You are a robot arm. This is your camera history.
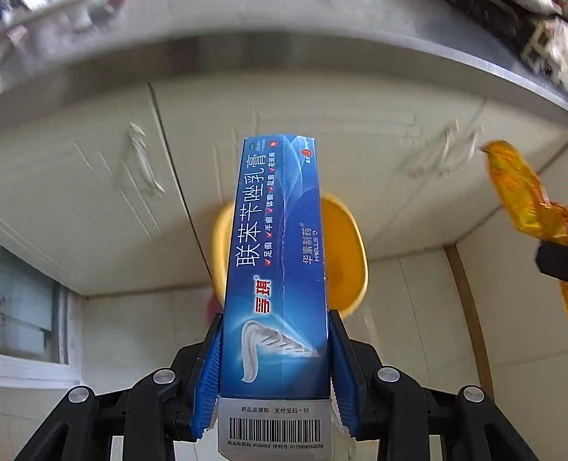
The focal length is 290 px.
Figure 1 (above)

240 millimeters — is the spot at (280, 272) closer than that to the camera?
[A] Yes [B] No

[A]

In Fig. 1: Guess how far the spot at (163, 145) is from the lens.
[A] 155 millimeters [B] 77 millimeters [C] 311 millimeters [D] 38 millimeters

[C]

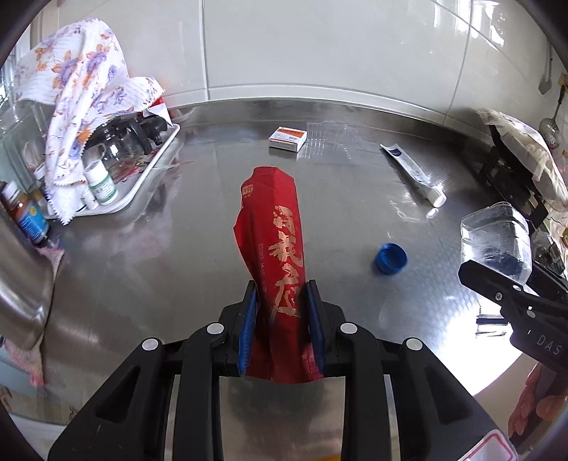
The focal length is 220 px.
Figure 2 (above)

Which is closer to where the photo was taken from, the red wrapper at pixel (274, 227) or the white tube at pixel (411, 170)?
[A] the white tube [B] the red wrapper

[B]

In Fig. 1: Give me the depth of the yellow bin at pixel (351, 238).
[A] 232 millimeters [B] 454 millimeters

[B]

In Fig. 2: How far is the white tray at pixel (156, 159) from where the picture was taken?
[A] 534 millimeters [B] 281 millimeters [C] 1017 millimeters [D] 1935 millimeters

[B]

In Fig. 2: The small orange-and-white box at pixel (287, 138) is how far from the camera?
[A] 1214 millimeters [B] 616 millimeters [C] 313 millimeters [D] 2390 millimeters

[C]

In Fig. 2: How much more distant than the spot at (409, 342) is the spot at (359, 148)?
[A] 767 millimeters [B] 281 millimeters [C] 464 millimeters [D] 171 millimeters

[B]

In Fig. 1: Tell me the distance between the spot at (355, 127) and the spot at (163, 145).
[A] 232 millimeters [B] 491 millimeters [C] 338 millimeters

[A]

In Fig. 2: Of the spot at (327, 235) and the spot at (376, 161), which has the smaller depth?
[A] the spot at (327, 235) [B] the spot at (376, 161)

[A]

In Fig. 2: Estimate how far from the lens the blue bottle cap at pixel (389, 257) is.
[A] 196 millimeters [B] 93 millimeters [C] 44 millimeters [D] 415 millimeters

[A]

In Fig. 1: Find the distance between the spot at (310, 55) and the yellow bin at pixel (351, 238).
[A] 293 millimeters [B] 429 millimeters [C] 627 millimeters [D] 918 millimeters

[A]

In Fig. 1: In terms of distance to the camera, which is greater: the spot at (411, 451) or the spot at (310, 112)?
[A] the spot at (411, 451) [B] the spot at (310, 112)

[B]

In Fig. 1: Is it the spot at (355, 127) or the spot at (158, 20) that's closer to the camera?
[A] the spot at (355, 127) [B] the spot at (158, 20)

[B]

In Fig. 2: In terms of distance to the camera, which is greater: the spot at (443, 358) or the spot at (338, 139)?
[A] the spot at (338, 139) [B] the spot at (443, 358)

[A]

